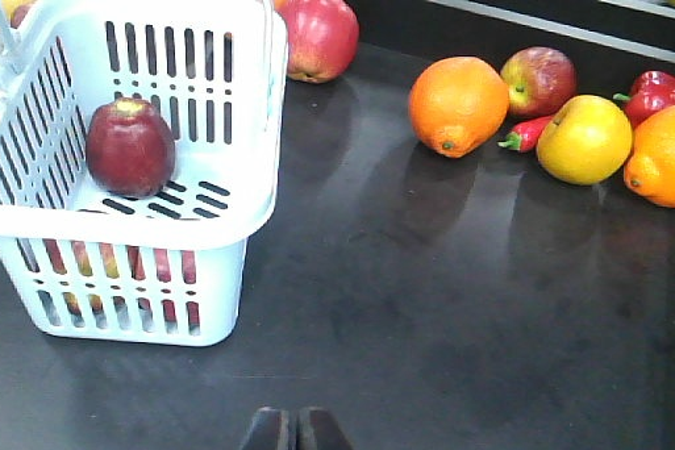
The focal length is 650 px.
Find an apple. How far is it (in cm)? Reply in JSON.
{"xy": [130, 146], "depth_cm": 53.0}
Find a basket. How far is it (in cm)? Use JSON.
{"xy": [257, 126], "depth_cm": 43.9}
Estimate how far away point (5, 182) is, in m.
0.452
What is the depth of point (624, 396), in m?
0.492
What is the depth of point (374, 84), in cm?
74.3
